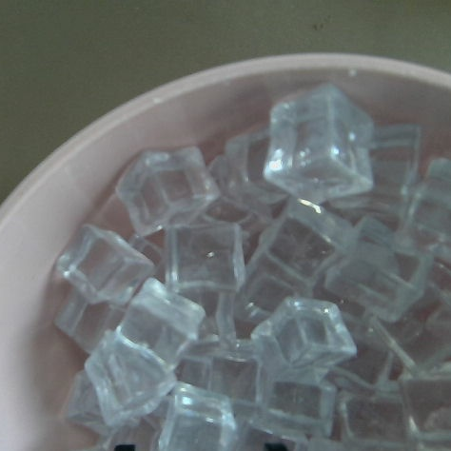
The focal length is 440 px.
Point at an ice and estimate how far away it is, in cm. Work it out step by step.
Position in the image: (317, 161)
Opposite edges: (317, 203), (319, 87)
Size in the image = √((319 - 317)² + (203 - 87)²) = 116 px
True size ≈ 3.3 cm
Distance = focal length × true size / size in the image = 440 × 3.3 / 116 = 12.5 cm
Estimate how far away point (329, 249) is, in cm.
14.2
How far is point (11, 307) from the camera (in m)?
0.138
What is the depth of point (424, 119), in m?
0.119
